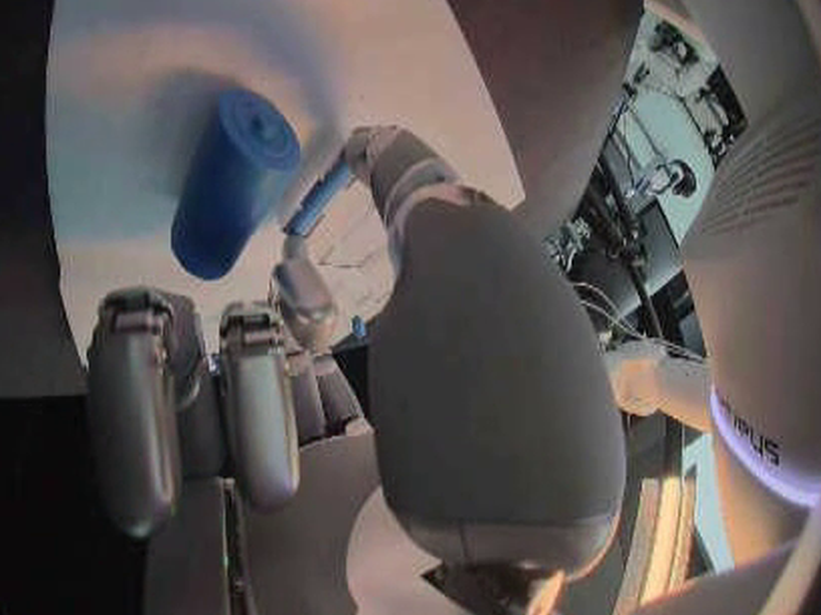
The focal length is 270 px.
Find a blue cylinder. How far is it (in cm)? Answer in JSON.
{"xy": [230, 185], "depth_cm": 7.9}
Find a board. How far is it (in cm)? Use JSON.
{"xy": [200, 17], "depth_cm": 5.8}
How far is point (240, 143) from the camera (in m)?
0.074
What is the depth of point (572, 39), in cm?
12.6
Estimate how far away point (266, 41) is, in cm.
7.6
